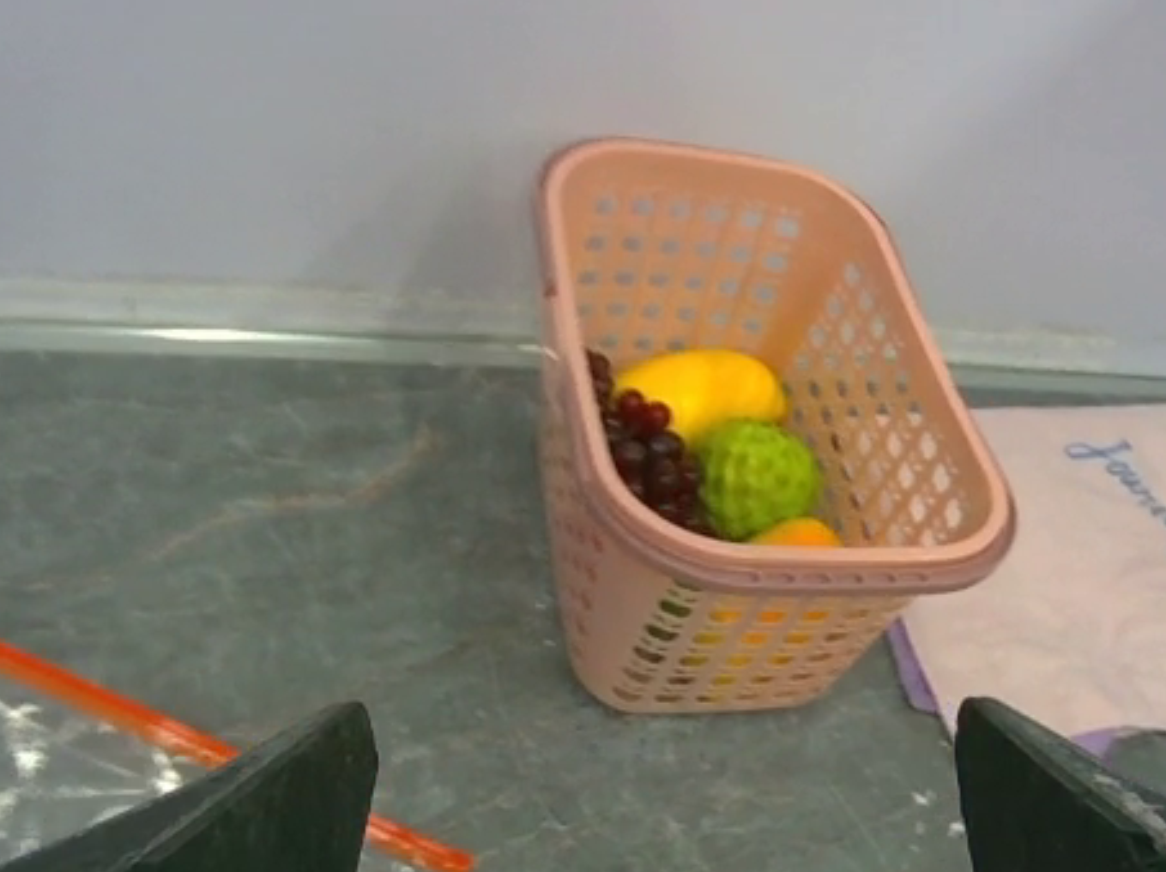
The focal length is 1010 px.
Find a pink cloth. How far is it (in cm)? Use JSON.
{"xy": [1149, 592], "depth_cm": 67.2}
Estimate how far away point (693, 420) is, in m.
0.59
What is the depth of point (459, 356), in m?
0.66
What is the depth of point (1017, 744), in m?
0.12
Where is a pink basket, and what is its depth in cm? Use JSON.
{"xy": [737, 628], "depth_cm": 44.9}
